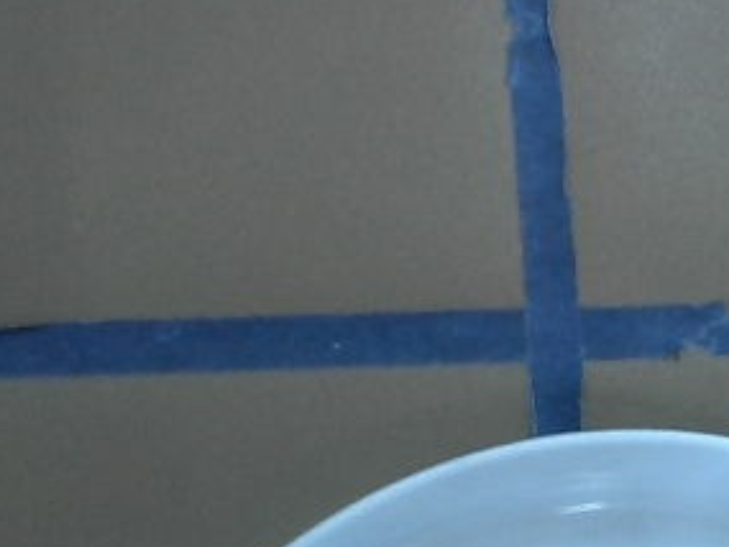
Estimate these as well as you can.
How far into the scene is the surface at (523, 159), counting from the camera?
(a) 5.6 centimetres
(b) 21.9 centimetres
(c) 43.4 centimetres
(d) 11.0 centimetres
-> (b)
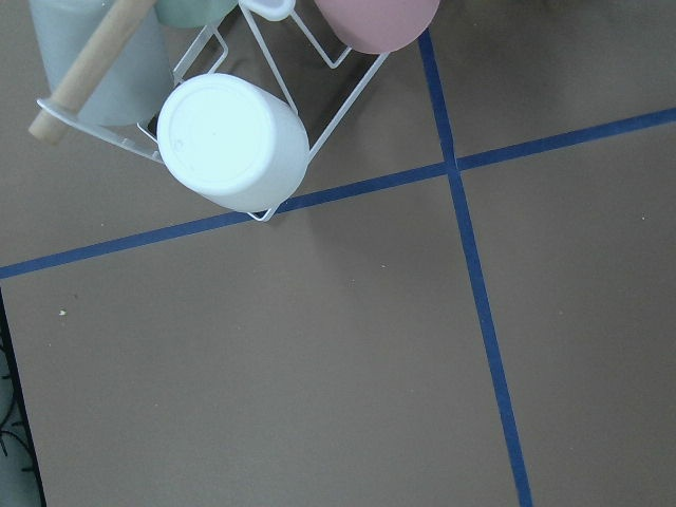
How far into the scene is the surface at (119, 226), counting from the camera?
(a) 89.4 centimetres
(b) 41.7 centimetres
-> (b)
